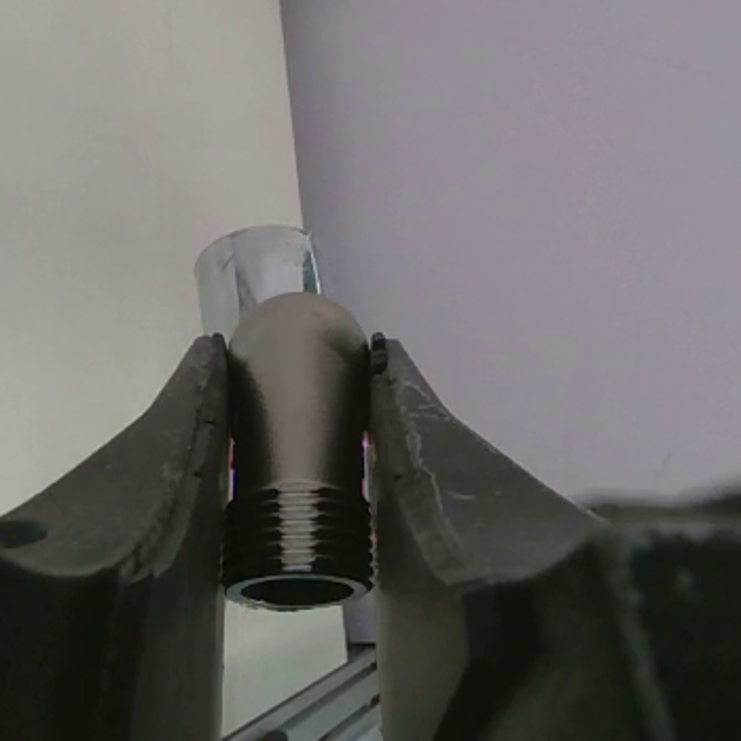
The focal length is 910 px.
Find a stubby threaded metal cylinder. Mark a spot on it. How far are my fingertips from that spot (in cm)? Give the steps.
Where the fingertips would meet: at (304, 361), depth ≈ 14.9 cm
Stubby threaded metal cylinder: at (299, 354), depth ≈ 13.3 cm
Ahead = object depth − fingertip depth = 13.3 − 14.9 = -1.6 cm
Right of the fingertips ≈ -0.1 cm
Down from the fingertips ≈ -0.3 cm
Straight-line distance = √(ahead² + right² + down²) = √((-1.6)² + (-0.1)² + (-0.3)²) = 1.6 cm
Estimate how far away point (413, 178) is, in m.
0.947
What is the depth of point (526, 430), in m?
0.862
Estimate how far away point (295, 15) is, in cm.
103.6
